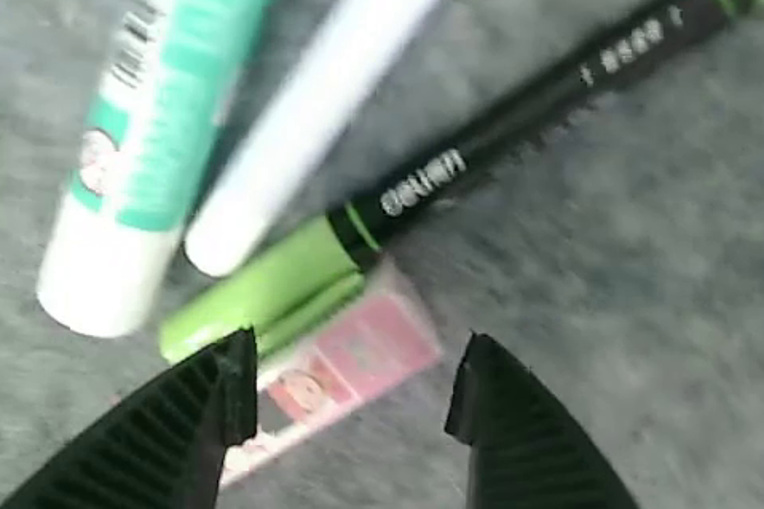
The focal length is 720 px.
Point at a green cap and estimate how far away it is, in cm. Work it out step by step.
Position in the image: (291, 289)
Endpoints: (236, 274), (285, 347)
Apparent size = sqrt((285 - 236)^2 + (347 - 274)^2) = 88 px
Physical size: about 1.7 cm
Distance from the camera = focal length * physical size / apparent size = 720 * 1.7 / 88 = 13.9 cm
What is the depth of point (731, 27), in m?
0.12
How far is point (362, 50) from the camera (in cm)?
11.8
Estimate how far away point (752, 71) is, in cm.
12.5
